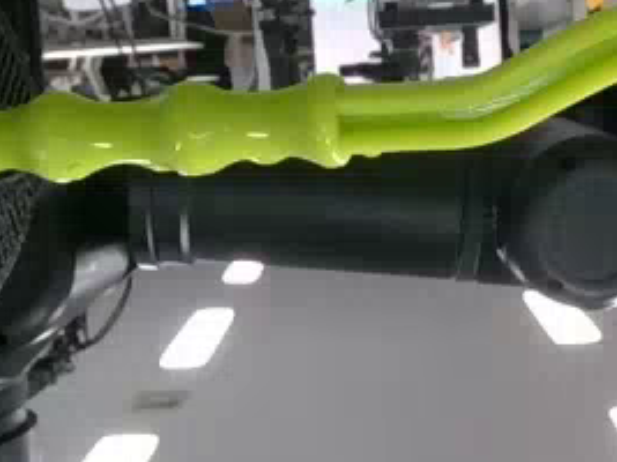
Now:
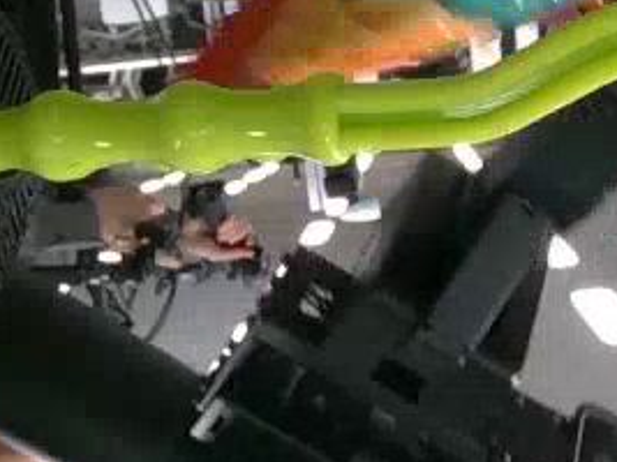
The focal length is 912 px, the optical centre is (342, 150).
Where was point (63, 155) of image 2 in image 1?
moved
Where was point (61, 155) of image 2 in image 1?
moved
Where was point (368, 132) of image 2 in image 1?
moved
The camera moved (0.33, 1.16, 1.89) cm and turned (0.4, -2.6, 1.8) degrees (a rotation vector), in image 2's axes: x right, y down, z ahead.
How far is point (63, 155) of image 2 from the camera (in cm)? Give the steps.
In image 1: it moved, so can't triangulate
Estimated depth ≈ 12.7 cm
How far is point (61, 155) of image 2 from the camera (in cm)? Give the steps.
In image 1: it moved, so can't triangulate
Estimated depth ≈ 12.7 cm
